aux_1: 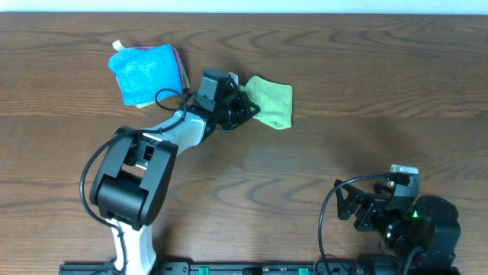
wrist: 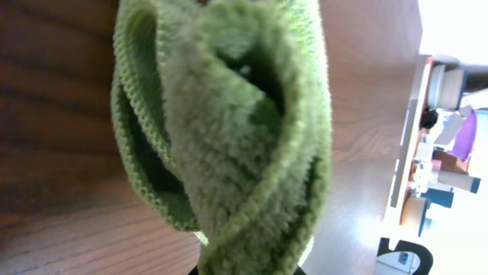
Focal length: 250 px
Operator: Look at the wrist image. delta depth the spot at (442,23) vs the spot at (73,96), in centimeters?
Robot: About 61.3 centimeters further away.
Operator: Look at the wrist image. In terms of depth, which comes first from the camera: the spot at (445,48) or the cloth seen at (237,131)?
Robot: The cloth seen at (237,131), by the look of it.
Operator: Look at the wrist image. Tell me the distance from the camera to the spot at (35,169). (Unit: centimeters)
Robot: Roughly 7.9 centimeters.
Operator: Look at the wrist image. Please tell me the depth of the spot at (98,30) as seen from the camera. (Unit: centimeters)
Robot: About 8.5 centimeters.
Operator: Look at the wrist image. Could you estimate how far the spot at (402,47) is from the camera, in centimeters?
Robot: Maybe 49.7 centimeters.
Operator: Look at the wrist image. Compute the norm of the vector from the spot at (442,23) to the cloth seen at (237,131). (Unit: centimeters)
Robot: I get 90.3 centimeters.
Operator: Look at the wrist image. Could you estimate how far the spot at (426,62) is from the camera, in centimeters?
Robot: 96.9 centimeters from the camera.
